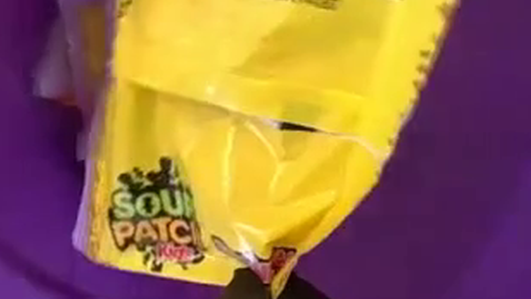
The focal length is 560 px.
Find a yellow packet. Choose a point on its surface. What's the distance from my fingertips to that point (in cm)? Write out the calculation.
Where the fingertips would meet: at (270, 296), depth ≈ 11.0 cm
Yellow packet: at (241, 98), depth ≈ 9.4 cm
Forward = object depth − fingertip depth = 9.4 − 11.0 = -1.6 cm
Right of the fingertips ≈ -0.6 cm
Down from the fingertips ≈ -3.6 cm
Straight-line distance = √(forward² + right² + down²) = √((-1.6)² + (-0.6)² + (-3.6)²) = 4.0 cm
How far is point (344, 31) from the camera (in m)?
0.087
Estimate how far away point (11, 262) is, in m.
0.136
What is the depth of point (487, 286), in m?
0.128
